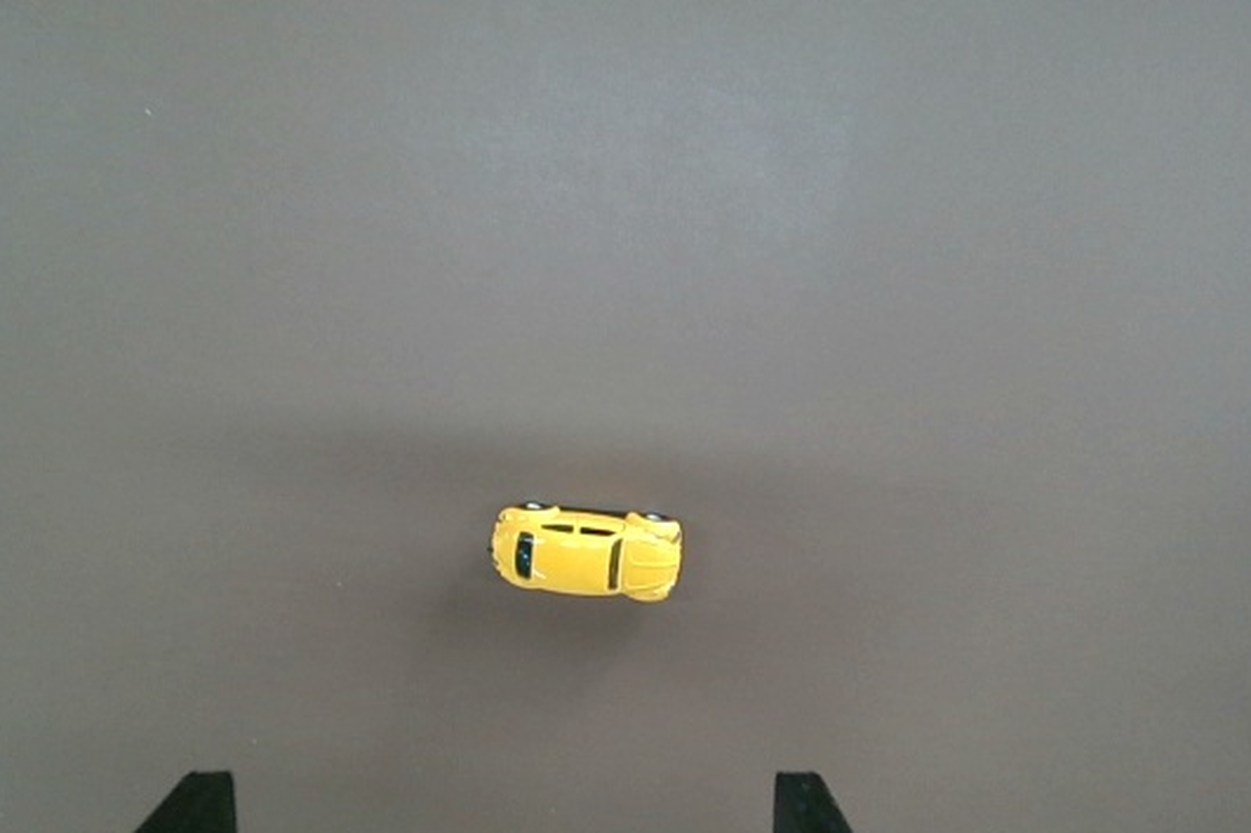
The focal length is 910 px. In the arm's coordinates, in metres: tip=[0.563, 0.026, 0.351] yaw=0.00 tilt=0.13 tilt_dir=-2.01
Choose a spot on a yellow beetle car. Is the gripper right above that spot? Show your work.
Yellow beetle car: at (544, 547)
Spot straight below the gripper: (581, 424)
Offset right in the image ~ -0.020 m
Offset up in the image ~ -0.060 m
Image right, in the arm's axes = (cos(yaw), sin(yaw)) = (cos(0.00), sin(0.00)) = (1.000, 0.000)
Image up, in the arm's axes = (-sin(yaw), cos(yaw)) = (0.000, 1.000)
Move = offset right * image right + offset up * image up = -0.020 * (1.000, 0.000) + (-0.060) * (0.000, 1.000) = (-0.020, -0.060) m
New position = tip + move = (0.563, 0.026) + (-0.020, -0.060) = (0.543, -0.034) m
Length of the move = sqrt((-0.020)**2 + (-0.060)**2) = 0.063 m
Lined up (within 0.02 m)? 0.063 >= 0.02, so no
